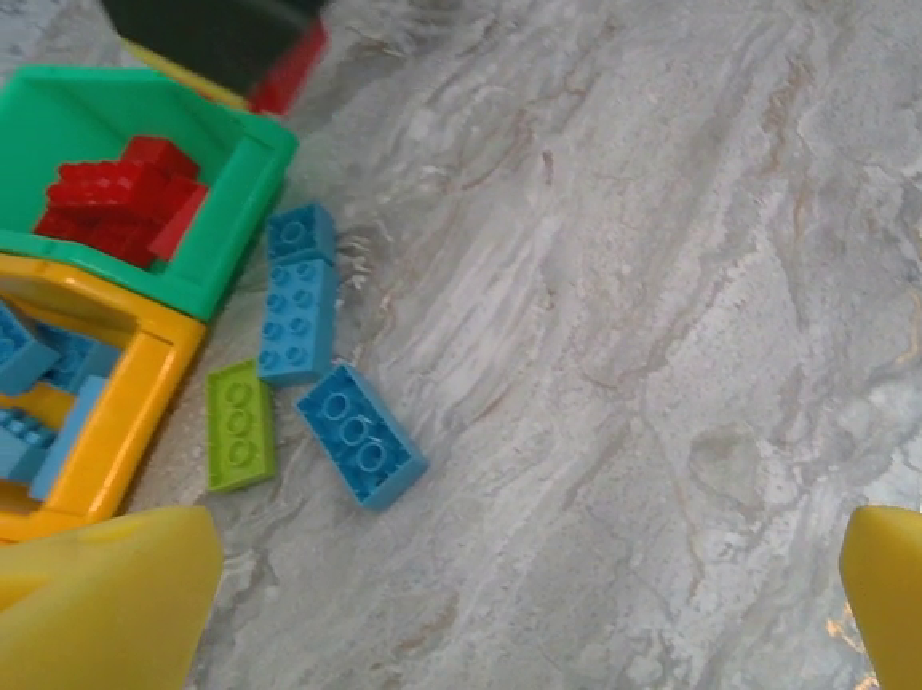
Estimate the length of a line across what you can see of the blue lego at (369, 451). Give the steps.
Real size ≈ 6.8 cm
Endpoints: (317, 384), (402, 494)
Apparent size = √((402 − 317)² + (494 − 384)²) = 139 px
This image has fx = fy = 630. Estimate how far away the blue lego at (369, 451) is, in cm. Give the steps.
Distance from the camera = focal length × real size ÷ apparent size = 630 × 6.8 ÷ 139 = 30.8 cm
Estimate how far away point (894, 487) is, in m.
0.242
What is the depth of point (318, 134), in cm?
40.3
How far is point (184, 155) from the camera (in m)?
0.399
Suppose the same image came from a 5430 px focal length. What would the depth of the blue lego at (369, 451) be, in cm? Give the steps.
Distance from the camera = focal length × real size ÷ apparent size = 5430 × 6.8 ÷ 139 = 265.6 cm
